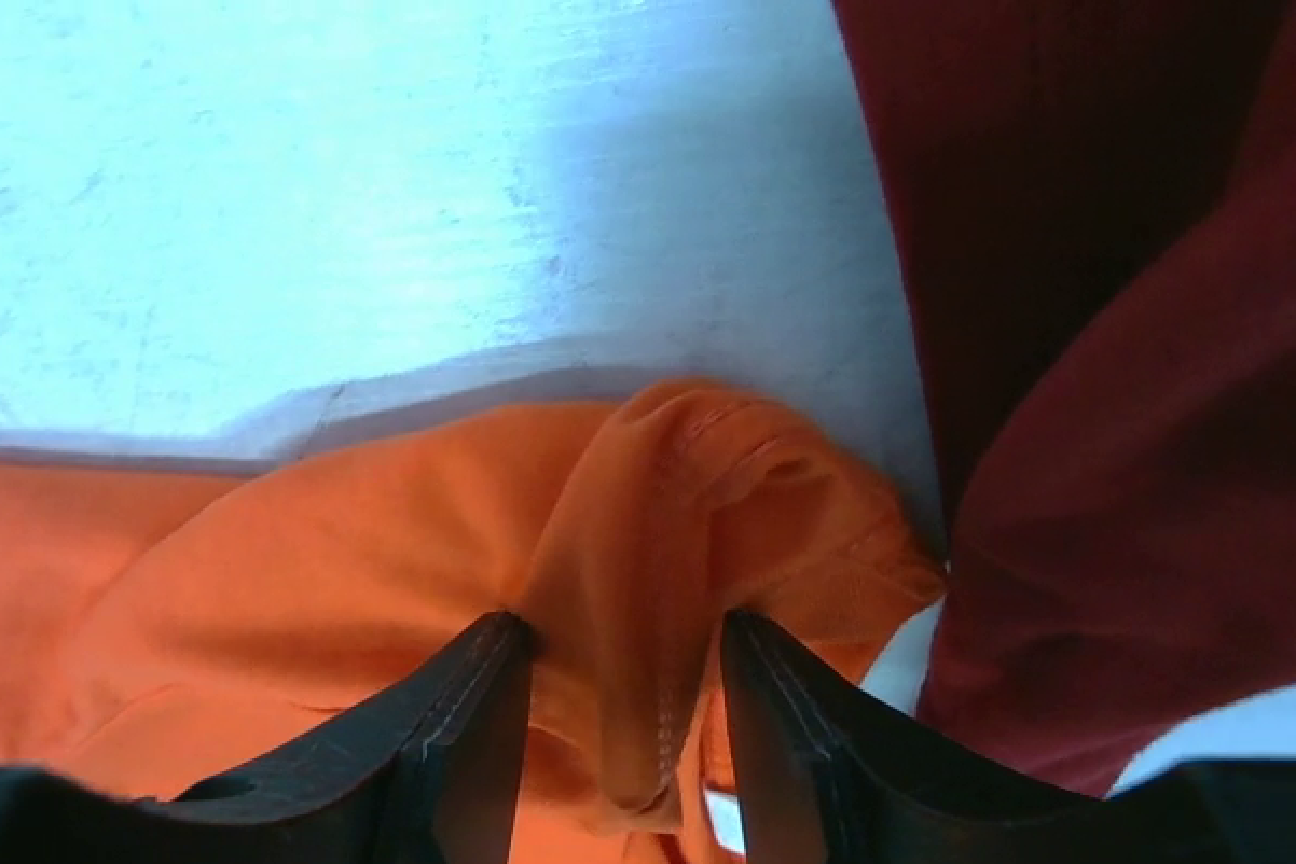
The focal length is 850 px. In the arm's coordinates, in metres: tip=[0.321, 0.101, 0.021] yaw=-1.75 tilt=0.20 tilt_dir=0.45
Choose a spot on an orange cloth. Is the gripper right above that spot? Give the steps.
Orange cloth: pixel (149, 625)
Spot straight below the gripper: (610, 620)
Offset right in the image ≈ -0.084 m
Offset up in the image ≈ -0.006 m
Image right, in the arm's axes = (cos(yaw), sin(yaw)) = (cos(-1.75), sin(-1.75)) = (-0.178, -0.984)
Image up, in the arm's axes = (-sin(yaw), cos(yaw)) = (0.984, -0.178)
Move = offset right × image right + offset up × image up = -0.084 × (-0.178, -0.984) + (-0.006) × (0.984, -0.178) = (0.009, 0.084) m
Target = tip + move = (0.321, 0.101) + (0.009, 0.084) = (0.330, 0.185) m
Length of the move = √(0.009² + 0.084²) = 0.084 m
Lined up (within 0.02 m)? 0.084 ≥ 0.02, so no
